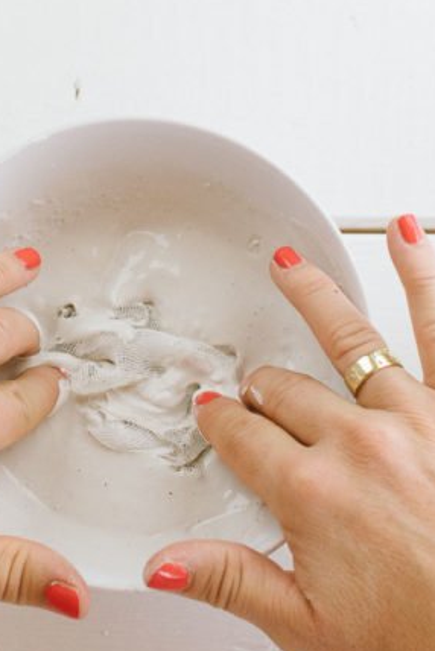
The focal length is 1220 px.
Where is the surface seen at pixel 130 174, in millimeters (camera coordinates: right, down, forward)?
(-43, -74, 593)

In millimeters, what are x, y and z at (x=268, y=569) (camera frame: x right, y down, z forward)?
(21, 102, 526)

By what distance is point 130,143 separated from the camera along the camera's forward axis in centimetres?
57

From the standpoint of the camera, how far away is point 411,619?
511 millimetres

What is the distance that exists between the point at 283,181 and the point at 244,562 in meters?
0.17

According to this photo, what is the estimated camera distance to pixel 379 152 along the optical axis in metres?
0.70

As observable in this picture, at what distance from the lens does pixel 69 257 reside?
626mm

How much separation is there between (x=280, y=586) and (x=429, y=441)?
87mm

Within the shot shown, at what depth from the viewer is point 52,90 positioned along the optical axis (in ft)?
2.24

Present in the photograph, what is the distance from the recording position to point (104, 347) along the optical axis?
0.61 metres

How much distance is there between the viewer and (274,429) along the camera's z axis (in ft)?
1.80

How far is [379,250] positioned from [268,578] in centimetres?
23

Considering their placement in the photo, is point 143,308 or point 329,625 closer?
point 329,625

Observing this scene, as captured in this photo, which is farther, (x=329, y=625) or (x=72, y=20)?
(x=72, y=20)

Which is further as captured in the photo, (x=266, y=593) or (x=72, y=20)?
(x=72, y=20)

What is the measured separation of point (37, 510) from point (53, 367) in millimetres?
70

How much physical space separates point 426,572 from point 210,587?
0.29 feet

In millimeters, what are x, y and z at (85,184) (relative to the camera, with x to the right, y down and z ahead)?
(-65, -70, 596)

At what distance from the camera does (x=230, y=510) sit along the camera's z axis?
60 cm

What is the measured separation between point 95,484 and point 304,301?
0.47 feet

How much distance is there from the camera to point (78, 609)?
528 mm
